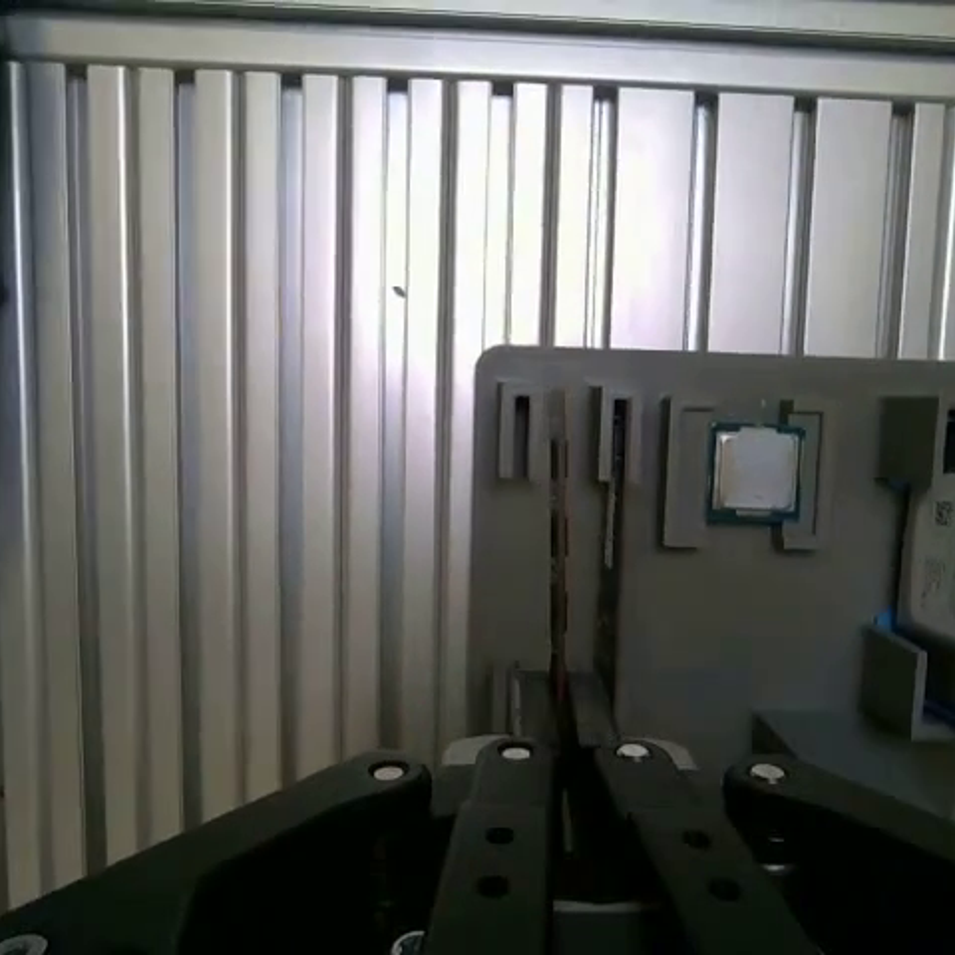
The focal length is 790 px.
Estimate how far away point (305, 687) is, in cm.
31.6
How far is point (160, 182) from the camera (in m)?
0.29
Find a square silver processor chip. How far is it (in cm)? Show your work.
Location: (757, 458)
Edges: (753, 515), (758, 427)
Size in the image = √((758 - 753)² + (515 - 427)²) = 88 px
Actual size ≈ 3.3 cm
Depth = focal length · actual size / size in the image = 790 · 3.3 / 88 = 29.6 cm
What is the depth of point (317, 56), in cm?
29.1
